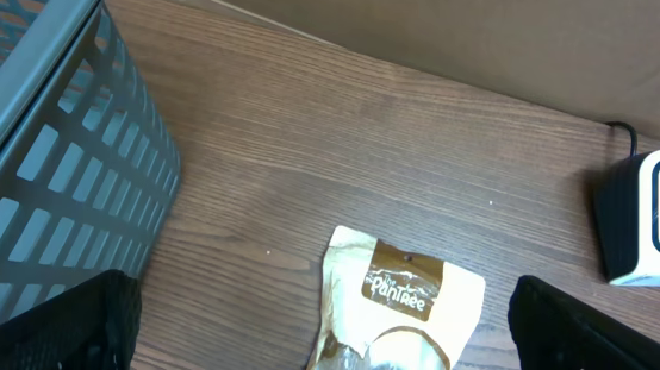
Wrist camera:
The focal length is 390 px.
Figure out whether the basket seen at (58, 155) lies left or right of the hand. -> Left.
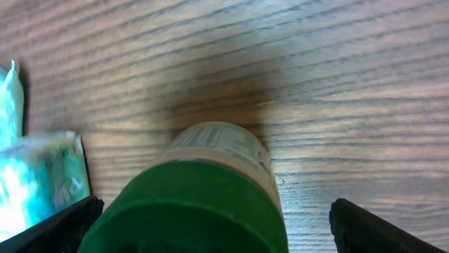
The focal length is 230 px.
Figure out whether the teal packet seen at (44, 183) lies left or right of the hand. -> Left.
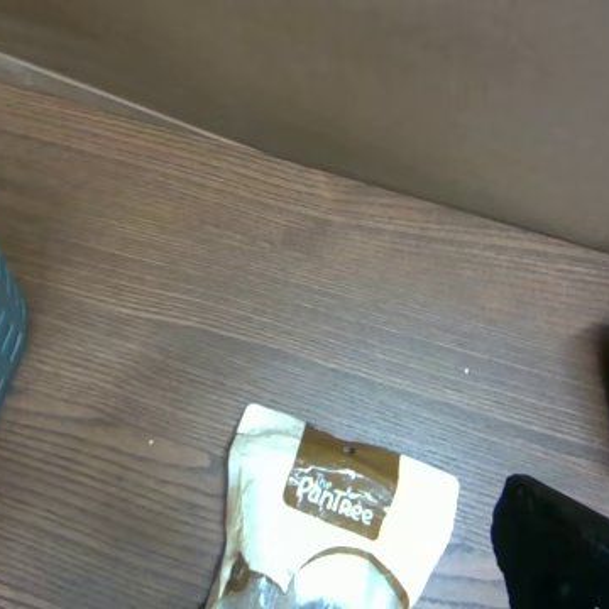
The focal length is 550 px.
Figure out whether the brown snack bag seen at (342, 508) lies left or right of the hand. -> Right.
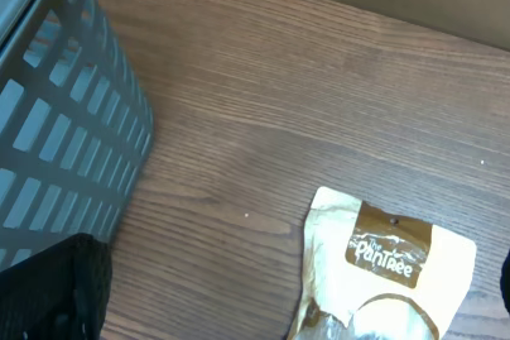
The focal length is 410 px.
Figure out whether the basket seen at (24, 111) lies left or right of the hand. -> Left.
